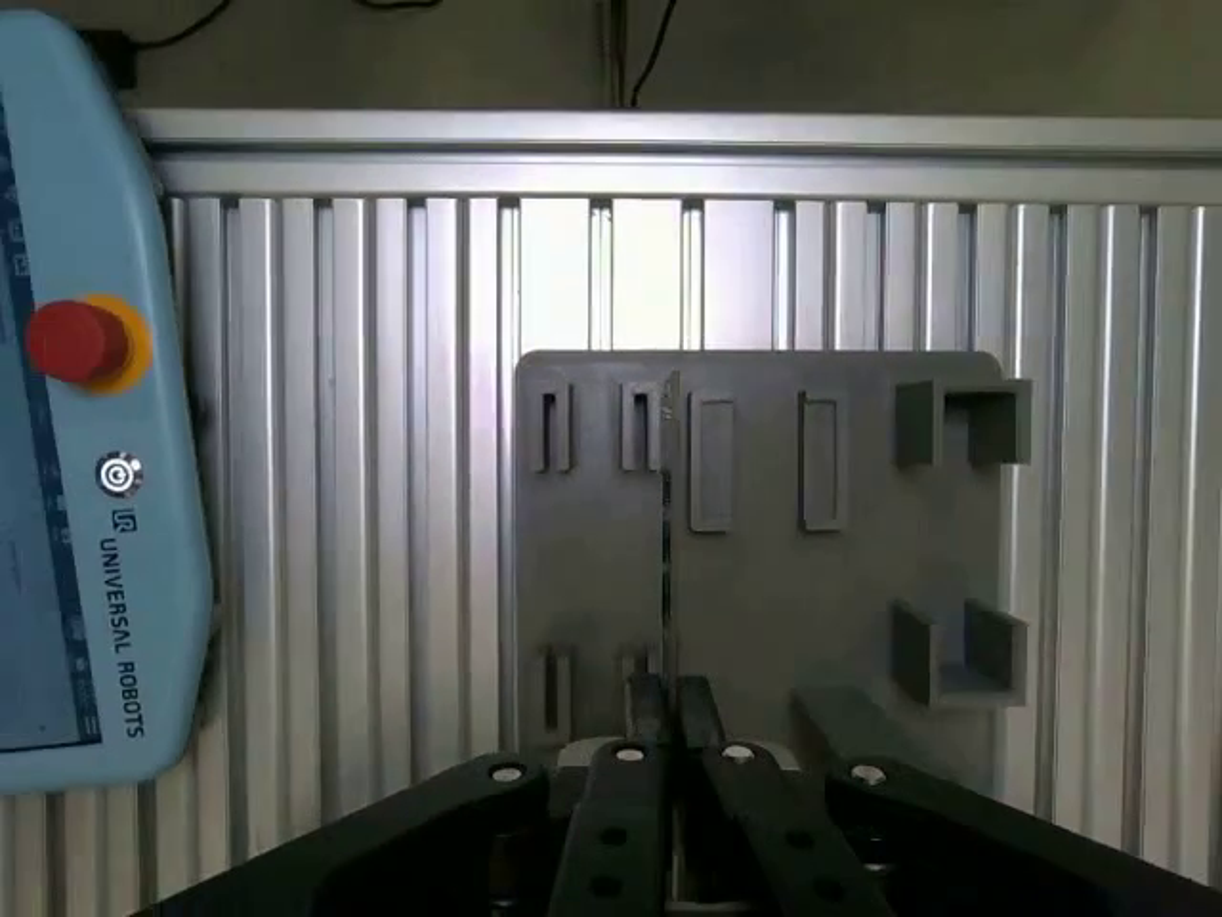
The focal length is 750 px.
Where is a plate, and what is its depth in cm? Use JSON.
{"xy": [802, 572], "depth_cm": 31.9}
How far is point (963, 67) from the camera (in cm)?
116.8
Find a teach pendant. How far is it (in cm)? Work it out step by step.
Position in the image: (98, 572)
Endpoints: (107, 86), (107, 784)
Span in the image = 784 - 86 = 698 px
Physical span ≈ 27.1 cm
Depth = focal length · physical span / span in the image = 750 · 27.1 / 698 = 29.1 cm
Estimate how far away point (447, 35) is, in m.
1.18
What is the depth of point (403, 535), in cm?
32.4
